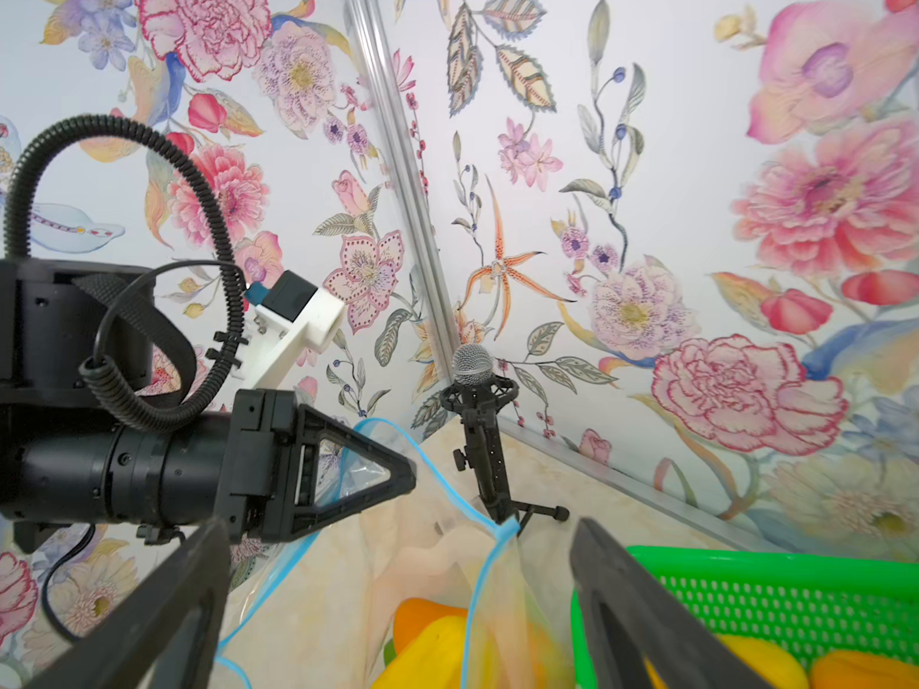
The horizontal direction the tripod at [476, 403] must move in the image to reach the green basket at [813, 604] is right.
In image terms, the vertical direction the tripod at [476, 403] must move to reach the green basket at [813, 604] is down.
